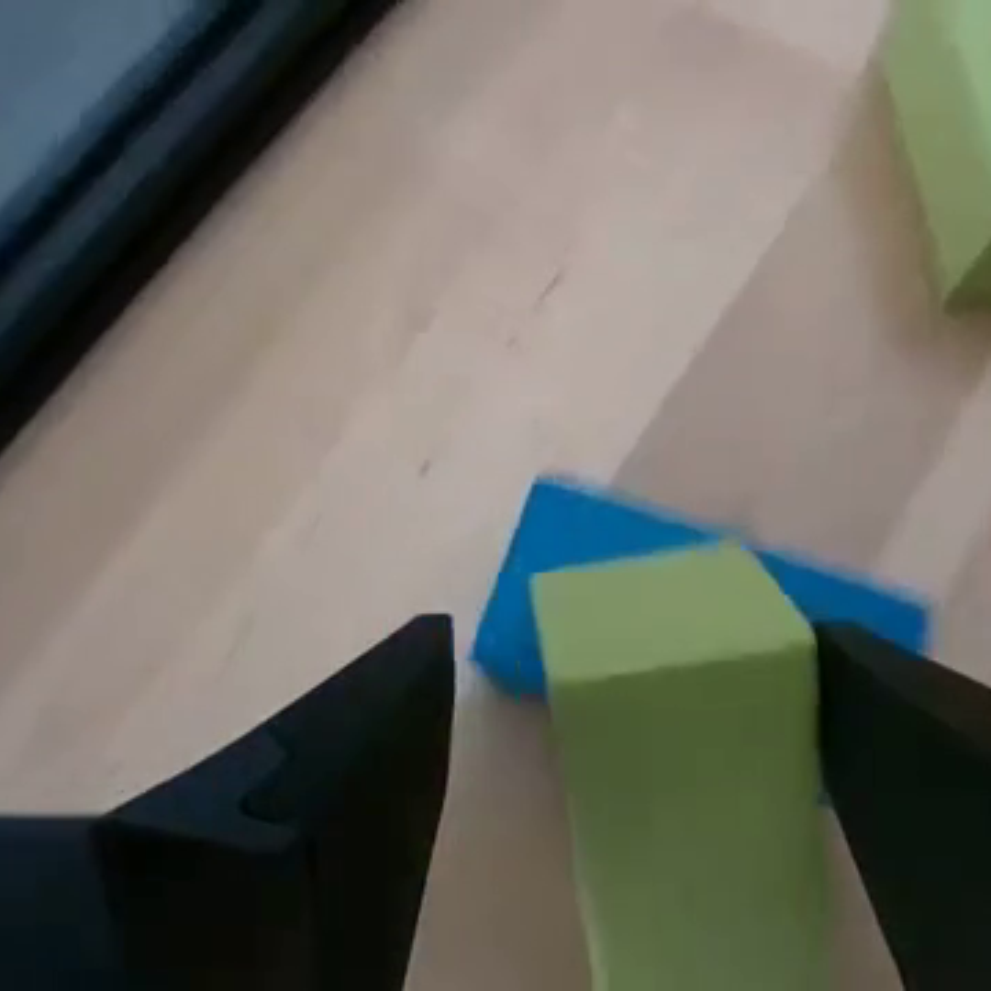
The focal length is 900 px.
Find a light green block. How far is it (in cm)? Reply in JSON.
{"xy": [675, 637], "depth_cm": 10.1}
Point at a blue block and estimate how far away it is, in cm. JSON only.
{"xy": [584, 527], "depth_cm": 12.9}
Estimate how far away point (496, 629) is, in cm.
12.6
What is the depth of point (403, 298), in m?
0.174
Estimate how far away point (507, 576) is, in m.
0.127
